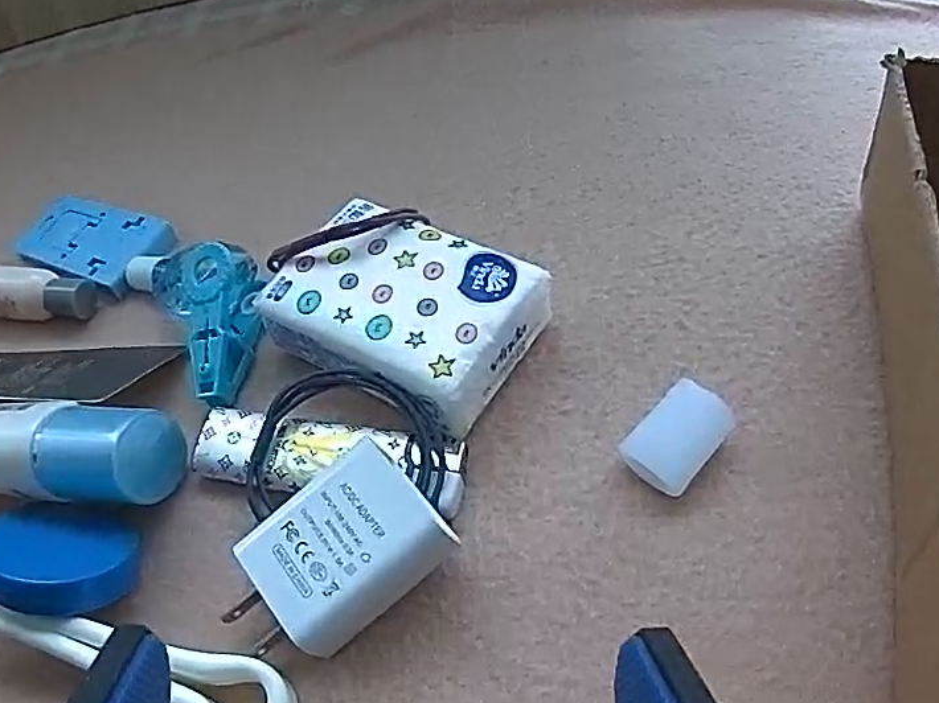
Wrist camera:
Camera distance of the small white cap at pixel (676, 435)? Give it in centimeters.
Depth: 21.2 cm.
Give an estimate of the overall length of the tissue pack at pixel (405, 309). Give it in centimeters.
It's about 7.4 cm long.
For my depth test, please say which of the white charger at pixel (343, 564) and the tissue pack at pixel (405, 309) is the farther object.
Looks like the tissue pack.
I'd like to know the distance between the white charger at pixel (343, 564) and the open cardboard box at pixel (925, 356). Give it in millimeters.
About 155 mm, straight-line.
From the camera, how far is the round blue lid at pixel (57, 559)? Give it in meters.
I'd say 0.214 m.
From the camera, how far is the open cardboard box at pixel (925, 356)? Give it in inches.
Roughly 6.8 in.
